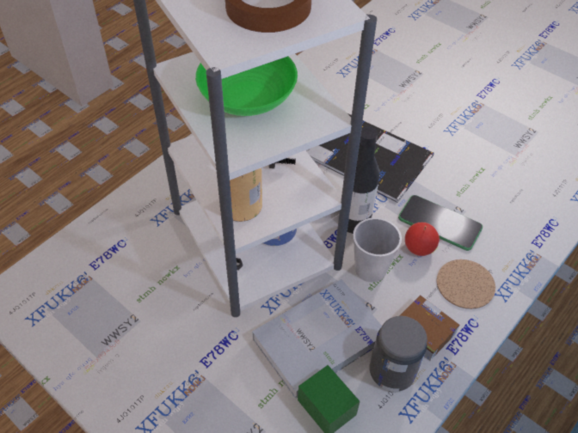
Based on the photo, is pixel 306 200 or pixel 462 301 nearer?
pixel 306 200

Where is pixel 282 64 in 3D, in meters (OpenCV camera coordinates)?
(-0.009, -0.217, 0.942)

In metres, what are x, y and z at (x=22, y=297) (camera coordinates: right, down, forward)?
(-0.461, 0.141, 1.133)

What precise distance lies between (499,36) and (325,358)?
3.177ft

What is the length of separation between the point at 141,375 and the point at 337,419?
12.60 inches

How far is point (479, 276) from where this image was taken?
1.173 metres

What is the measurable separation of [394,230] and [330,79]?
509 mm

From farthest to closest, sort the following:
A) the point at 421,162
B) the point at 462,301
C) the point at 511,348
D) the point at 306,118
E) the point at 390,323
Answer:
the point at 511,348 > the point at 421,162 > the point at 462,301 > the point at 390,323 > the point at 306,118

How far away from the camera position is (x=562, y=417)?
1871 millimetres

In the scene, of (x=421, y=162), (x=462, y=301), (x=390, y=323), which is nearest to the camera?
(x=390, y=323)

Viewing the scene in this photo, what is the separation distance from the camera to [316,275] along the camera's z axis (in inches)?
45.97

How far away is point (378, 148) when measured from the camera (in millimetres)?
1355

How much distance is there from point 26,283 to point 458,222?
0.787 m

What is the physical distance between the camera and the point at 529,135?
4.586ft

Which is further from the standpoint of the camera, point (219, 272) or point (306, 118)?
point (219, 272)

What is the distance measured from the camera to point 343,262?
119.1cm

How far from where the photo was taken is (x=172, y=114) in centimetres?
260.2

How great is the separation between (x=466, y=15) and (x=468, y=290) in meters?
0.809

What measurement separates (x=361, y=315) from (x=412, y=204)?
11.00 inches

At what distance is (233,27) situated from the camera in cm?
76.5

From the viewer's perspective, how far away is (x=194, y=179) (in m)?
1.066

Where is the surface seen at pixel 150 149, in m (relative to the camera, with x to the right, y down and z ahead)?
(-0.523, -0.251, 2.482)
